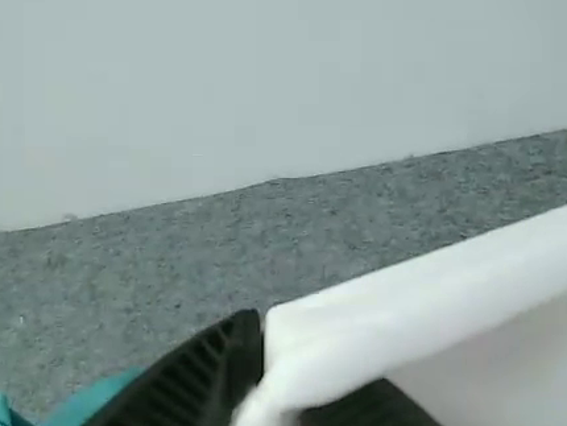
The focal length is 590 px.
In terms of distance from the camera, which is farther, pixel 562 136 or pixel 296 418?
pixel 562 136

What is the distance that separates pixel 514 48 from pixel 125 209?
1.078 ft

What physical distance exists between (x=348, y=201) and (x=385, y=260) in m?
0.07

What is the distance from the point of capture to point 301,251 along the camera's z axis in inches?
15.97

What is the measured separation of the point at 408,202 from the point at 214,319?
158mm

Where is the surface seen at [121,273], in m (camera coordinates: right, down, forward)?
(-0.118, 0.045, 0.437)

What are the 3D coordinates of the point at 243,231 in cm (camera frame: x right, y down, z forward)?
(-3.0, 1.4, 44.0)

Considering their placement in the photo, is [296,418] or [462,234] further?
[462,234]

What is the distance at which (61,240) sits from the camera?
0.49 metres

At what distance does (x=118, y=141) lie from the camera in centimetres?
47.5

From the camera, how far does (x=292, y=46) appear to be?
1.377ft

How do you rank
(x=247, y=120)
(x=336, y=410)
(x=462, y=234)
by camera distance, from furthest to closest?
(x=247, y=120) > (x=462, y=234) > (x=336, y=410)

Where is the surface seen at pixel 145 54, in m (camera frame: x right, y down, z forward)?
(-0.098, -0.113, 0.431)

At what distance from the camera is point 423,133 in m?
0.45

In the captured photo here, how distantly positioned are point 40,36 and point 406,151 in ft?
0.92

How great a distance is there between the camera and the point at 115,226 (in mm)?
490

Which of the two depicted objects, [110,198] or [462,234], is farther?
[110,198]

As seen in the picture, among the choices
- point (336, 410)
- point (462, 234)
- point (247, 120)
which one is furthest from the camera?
point (247, 120)

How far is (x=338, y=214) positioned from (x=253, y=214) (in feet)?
0.22

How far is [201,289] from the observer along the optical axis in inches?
15.76

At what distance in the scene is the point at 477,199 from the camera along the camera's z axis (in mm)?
401

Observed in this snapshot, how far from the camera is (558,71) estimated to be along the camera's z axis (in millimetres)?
415

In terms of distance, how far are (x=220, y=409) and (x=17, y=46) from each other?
0.41 metres
